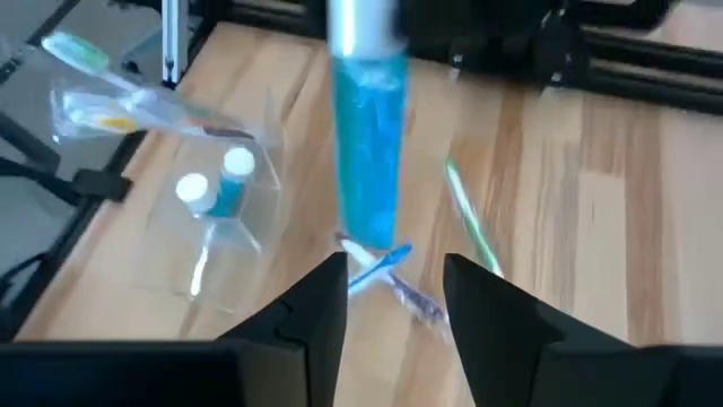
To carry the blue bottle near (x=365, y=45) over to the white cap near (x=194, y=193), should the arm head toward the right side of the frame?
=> No
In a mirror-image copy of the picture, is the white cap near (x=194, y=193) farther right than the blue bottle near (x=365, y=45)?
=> Yes
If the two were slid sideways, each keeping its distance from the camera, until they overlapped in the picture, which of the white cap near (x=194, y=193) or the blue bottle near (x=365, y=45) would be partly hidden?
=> The white cap
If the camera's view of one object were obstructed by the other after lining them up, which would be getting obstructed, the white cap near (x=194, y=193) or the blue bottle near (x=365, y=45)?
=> The white cap
